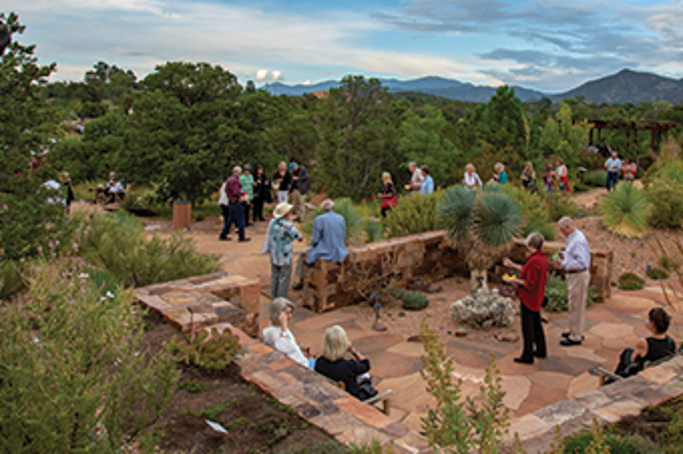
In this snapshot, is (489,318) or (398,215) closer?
(489,318)

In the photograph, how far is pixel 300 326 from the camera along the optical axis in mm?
8163

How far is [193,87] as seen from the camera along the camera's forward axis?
16008mm

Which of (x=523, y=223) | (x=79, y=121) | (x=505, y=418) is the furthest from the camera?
(x=79, y=121)

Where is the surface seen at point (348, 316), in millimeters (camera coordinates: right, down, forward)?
(147, 1158, 8488)

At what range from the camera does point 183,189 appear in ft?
53.2

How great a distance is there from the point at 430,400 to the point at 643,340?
2.05 metres

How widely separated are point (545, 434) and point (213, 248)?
378 inches

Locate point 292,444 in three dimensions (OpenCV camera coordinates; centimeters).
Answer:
(-27, 132, 411)

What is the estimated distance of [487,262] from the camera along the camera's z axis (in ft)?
30.4

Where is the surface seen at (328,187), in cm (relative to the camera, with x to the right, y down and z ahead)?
(-36, -142, 2166)

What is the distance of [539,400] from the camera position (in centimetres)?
568

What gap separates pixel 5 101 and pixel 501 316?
592 cm

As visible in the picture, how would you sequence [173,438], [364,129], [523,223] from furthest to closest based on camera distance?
[364,129] > [523,223] > [173,438]

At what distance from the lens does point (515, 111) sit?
22.0 meters

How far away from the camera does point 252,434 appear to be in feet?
14.1

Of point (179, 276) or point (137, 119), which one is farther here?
point (137, 119)

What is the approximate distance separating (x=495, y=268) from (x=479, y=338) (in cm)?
232

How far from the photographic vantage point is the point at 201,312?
6.50 meters

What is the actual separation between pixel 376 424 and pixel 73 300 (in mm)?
2404

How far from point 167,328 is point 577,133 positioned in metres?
21.3

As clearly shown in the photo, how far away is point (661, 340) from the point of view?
5172 millimetres

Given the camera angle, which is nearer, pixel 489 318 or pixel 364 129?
pixel 489 318
